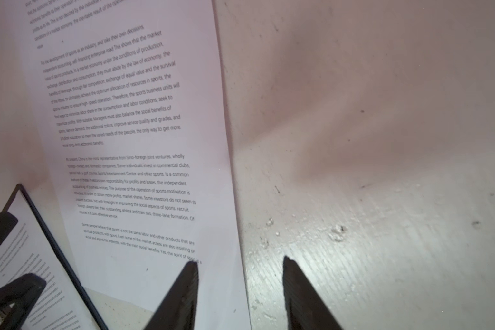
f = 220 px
(1) How big is the sideways gap from the hand to the sheet seen at (112, 20), and which way?
Solution: Left: 86 mm.
(2) Still short of the sheet seen at (112, 20) after the jaws advance 200 mm straight ahead?
Solution: No.
